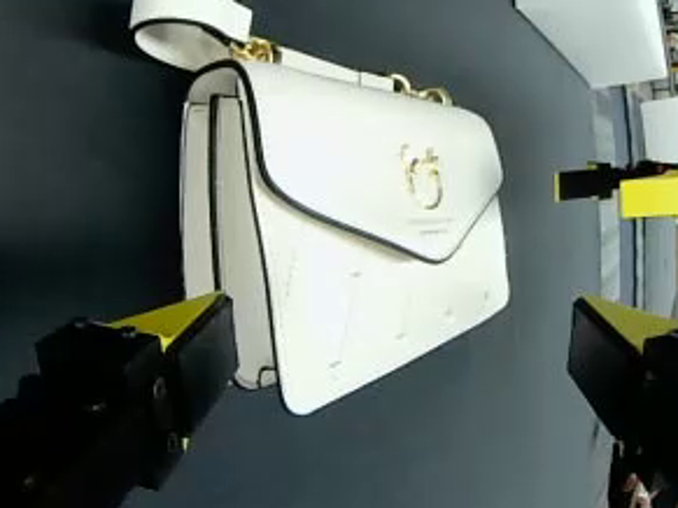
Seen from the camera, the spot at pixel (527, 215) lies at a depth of 50 centimetres.
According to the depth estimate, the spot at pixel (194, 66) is 20 centimetres from the camera.
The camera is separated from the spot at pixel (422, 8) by 35 centimetres.
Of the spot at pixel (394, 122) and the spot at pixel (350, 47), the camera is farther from the spot at pixel (350, 47).
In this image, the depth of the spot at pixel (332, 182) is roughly 20 centimetres.
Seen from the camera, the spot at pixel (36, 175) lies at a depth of 16 centimetres.
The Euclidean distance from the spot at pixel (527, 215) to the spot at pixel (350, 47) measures 31 centimetres.
